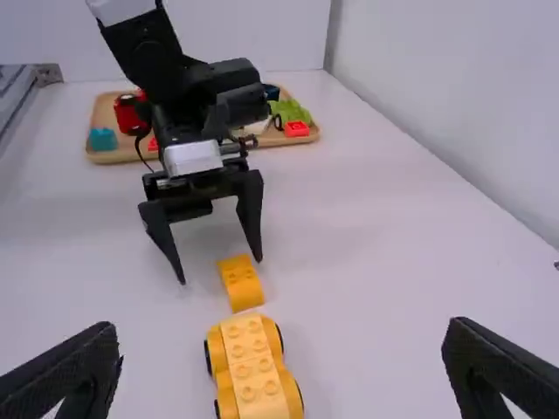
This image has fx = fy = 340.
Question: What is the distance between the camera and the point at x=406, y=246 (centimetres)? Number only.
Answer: 40.5

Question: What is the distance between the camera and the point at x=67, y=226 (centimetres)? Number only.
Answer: 39.8

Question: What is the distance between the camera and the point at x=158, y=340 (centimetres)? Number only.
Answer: 29.5

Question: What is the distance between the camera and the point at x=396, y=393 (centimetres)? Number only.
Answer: 27.1

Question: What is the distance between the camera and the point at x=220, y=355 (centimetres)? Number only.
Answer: 25.3

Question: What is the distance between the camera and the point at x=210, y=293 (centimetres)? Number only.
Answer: 33.7

